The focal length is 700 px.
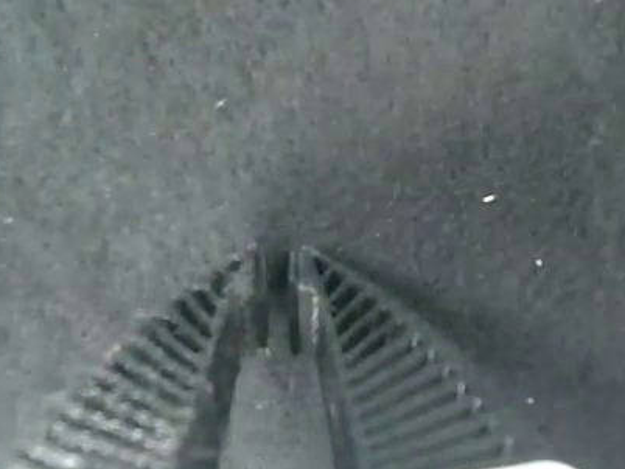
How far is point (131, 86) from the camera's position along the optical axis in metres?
0.125

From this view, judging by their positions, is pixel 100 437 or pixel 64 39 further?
pixel 64 39

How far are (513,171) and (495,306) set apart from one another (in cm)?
2.4

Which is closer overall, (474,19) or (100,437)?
(100,437)

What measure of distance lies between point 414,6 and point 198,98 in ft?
0.135

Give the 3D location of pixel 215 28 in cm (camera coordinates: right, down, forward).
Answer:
(-1.7, -3.6, 12.2)

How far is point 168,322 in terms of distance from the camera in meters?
0.104

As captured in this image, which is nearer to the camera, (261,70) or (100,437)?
(100,437)

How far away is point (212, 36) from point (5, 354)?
73 mm

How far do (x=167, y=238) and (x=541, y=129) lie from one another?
70 millimetres

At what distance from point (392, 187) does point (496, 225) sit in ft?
0.064

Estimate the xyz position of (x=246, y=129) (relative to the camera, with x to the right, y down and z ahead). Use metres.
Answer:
(-0.012, -0.019, 0.125)

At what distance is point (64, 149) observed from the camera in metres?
0.129

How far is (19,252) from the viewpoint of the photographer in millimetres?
134

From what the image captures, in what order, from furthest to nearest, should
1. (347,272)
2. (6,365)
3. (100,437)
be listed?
(6,365)
(347,272)
(100,437)

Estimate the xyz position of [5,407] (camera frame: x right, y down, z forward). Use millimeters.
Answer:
(-60, 34, 142)

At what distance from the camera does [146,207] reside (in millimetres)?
130

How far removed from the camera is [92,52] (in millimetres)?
125

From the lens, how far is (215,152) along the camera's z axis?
0.414 ft

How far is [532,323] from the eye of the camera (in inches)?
4.98

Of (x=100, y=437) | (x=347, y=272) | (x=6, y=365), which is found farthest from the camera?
(x=6, y=365)

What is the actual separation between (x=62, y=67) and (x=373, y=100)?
0.056 meters

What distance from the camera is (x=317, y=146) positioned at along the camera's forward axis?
124 mm
